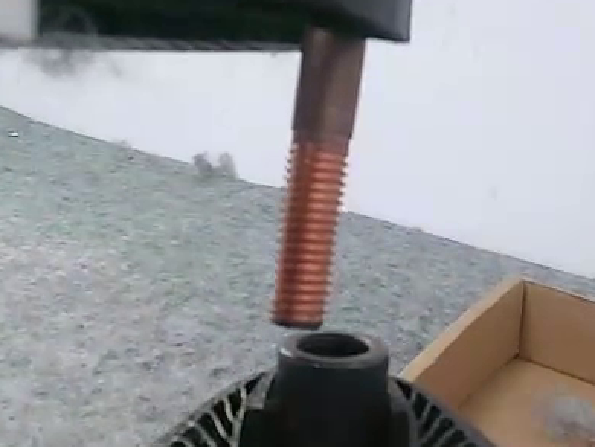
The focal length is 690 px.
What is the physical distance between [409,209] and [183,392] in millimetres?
253

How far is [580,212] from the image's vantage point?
0.419 metres

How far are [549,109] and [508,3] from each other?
68 mm

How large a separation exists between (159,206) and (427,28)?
213 mm

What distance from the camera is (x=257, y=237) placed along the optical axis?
439mm

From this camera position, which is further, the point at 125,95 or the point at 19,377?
the point at 125,95

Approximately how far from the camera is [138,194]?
1.625ft

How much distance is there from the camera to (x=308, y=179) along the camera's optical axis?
0.096m

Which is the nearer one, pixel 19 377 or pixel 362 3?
pixel 362 3

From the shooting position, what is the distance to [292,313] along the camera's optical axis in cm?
10.0

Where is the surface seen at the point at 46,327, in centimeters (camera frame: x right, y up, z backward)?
(-10.9, -4.6, -31.7)

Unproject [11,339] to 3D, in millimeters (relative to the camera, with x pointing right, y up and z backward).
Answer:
(-119, -49, -305)

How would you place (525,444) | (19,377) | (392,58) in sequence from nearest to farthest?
(525,444), (19,377), (392,58)

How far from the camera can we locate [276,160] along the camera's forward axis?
0.530m

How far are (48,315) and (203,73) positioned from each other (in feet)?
0.892

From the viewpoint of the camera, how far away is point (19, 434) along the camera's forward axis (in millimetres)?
247

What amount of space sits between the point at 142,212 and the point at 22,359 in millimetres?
183

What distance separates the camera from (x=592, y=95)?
1.304 feet

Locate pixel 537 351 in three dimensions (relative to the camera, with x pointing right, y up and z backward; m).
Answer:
(0.110, -0.059, -0.303)

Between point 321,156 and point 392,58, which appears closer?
point 321,156

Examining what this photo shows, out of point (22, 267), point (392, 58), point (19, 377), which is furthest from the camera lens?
point (392, 58)

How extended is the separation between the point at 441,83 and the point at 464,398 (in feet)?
0.783

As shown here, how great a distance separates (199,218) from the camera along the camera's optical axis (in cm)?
46.1
